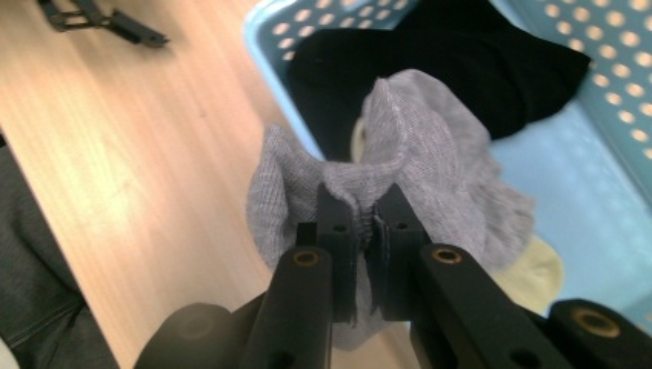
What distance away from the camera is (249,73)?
268mm

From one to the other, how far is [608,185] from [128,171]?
36.7 centimetres

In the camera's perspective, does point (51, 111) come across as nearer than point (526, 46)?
No

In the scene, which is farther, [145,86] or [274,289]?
[145,86]

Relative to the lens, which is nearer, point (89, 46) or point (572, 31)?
point (572, 31)

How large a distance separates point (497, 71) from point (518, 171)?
0.075 meters

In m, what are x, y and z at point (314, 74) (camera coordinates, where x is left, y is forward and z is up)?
(0.007, 0.229, 0.075)

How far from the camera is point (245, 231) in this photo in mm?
258

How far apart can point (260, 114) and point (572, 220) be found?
249mm

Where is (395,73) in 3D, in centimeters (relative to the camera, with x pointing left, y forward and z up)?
(-5.2, 24.7, 8.2)

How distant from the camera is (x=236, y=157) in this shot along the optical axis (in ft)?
0.862

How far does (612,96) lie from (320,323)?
0.278 meters

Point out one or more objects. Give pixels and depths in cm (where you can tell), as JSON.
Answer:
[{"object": "black cloth", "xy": [479, 63], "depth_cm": 24.0}, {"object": "grey sock", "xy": [419, 154]}]

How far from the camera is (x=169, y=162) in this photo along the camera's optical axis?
265 mm

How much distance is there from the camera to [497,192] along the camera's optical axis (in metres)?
0.221

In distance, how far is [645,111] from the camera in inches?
8.50

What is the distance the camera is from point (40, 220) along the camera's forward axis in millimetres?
350

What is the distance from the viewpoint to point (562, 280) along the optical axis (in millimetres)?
232
